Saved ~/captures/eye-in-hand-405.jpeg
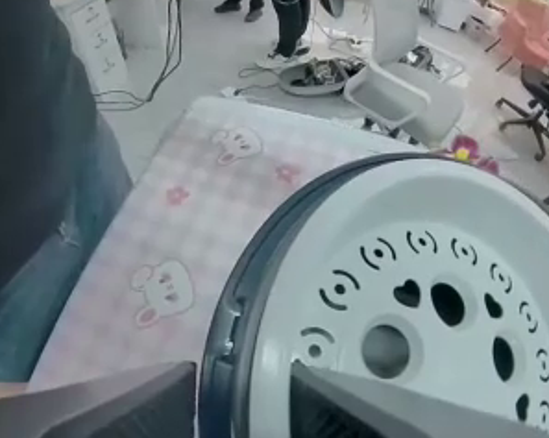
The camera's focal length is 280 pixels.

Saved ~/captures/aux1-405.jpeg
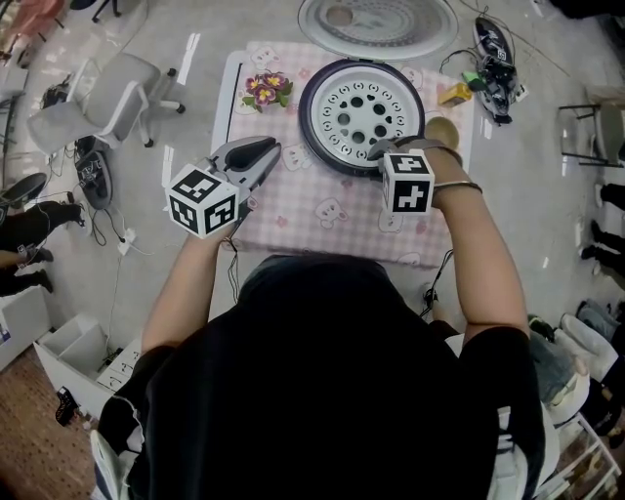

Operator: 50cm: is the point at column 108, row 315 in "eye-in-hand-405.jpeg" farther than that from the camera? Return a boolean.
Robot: False
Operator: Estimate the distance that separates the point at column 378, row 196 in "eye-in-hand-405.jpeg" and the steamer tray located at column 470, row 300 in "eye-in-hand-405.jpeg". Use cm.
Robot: 9.6
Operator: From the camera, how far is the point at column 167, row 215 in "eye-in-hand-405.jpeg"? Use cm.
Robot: 37.1
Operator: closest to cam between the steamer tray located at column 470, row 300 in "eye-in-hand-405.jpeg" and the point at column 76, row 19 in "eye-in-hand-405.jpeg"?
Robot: steamer tray located at column 470, row 300 in "eye-in-hand-405.jpeg"
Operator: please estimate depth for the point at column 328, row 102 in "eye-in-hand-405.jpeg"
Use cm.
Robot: 174.4
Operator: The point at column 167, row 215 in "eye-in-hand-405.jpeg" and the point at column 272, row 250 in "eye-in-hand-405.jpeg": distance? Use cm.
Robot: 28.7
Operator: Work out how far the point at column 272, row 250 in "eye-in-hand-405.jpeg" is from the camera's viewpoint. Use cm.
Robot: 12.6
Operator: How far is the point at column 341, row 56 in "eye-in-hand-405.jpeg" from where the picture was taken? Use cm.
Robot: 214.8
